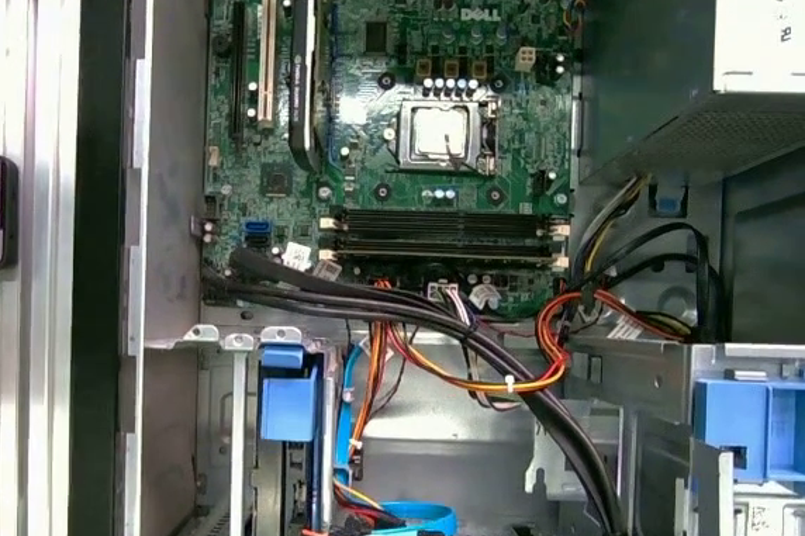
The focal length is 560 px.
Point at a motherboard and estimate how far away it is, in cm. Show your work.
Pixel: (390, 123)
Opposite edges: (205, 145), (569, 154)
Span in pixels = sqrt((569 - 205)**2 + (154 - 145)**2) = 364 px
True span ~ 24.5 cm
Depth = focal length * true span / span in pixels = 560 * 24.5 / 364 = 37.7 cm
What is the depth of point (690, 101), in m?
0.245
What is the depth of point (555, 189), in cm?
37.0
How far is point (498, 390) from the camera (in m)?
0.289
